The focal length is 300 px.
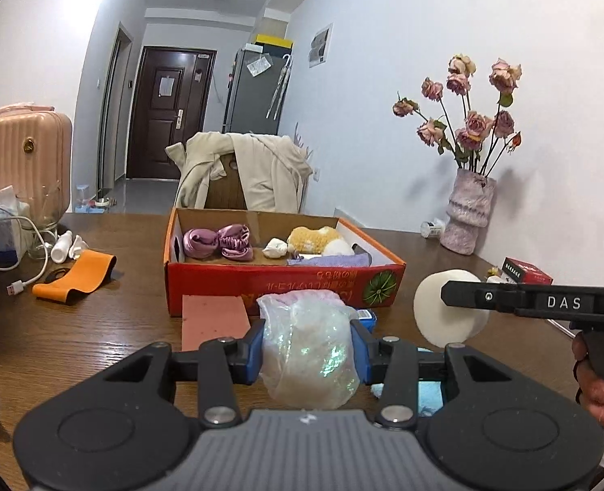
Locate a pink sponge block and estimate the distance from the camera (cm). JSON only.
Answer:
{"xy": [214, 320], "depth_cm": 29.2}

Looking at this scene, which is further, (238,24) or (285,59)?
(238,24)

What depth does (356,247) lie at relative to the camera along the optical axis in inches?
21.71

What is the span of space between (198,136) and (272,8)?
3035 millimetres

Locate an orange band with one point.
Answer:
(78, 277)

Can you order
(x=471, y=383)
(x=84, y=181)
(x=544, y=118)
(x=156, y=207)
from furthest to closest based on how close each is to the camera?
1. (x=156, y=207)
2. (x=84, y=181)
3. (x=544, y=118)
4. (x=471, y=383)

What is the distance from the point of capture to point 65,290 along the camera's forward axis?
0.943 feet

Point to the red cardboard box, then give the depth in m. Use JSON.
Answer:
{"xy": [287, 284], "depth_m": 0.362}

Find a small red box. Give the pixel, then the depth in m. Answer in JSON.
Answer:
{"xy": [525, 271], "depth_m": 0.552}

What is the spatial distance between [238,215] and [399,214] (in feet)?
2.820

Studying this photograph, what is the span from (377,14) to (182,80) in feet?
11.802

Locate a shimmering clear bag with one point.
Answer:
(311, 363)

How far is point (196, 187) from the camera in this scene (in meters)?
1.096

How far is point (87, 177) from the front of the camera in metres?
2.517

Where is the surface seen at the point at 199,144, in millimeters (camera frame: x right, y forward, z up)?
(-407, 1108, 401)

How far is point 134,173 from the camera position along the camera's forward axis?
414.5 cm

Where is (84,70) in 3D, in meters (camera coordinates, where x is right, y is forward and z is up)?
(-1.890, 1.777, 1.514)

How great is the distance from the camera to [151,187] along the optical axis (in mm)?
3831

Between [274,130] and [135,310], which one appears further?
[274,130]

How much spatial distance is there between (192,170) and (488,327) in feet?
3.539

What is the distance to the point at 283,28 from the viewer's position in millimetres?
3043

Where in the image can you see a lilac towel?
(331,260)

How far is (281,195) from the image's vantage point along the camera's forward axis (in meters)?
1.214
